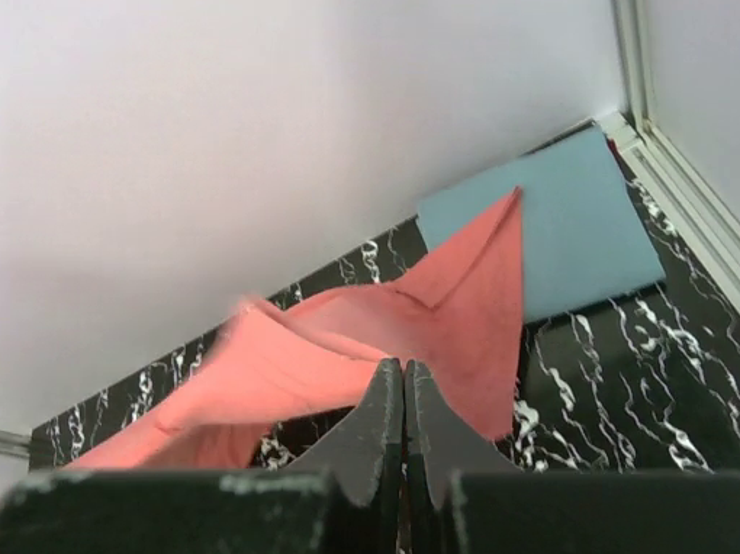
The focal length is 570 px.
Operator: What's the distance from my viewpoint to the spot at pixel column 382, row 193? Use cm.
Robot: About 81.9 cm
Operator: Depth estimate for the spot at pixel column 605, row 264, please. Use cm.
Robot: About 64.8 cm
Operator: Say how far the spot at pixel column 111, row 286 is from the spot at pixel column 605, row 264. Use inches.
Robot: About 26.4 in
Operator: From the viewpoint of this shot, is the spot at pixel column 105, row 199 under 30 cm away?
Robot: No
